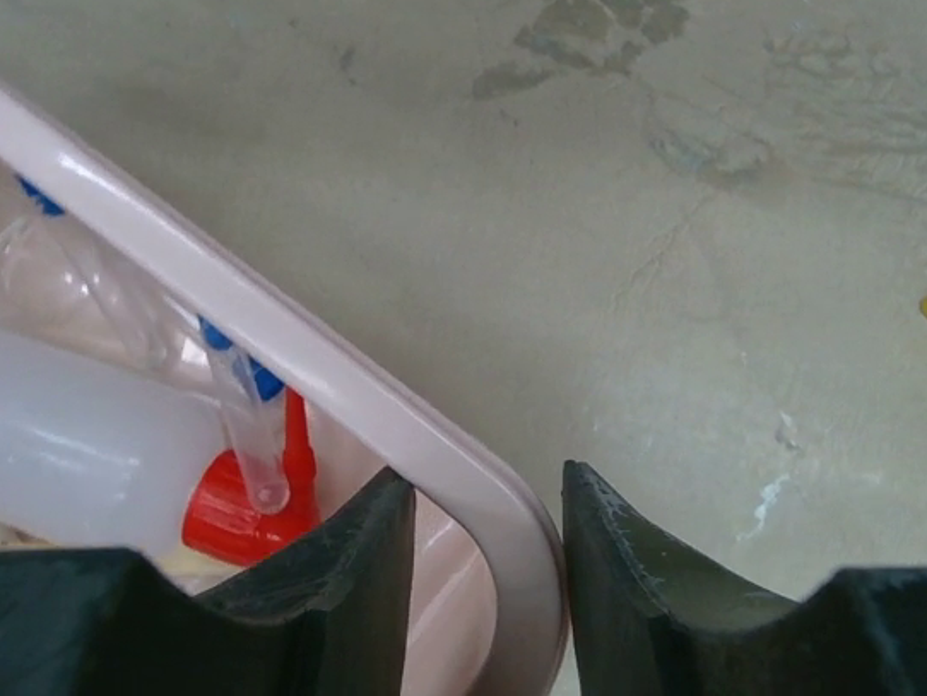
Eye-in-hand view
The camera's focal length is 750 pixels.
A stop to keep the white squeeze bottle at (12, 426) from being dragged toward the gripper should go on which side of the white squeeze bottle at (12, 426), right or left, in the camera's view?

right

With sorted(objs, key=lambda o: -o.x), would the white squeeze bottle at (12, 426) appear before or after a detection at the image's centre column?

after

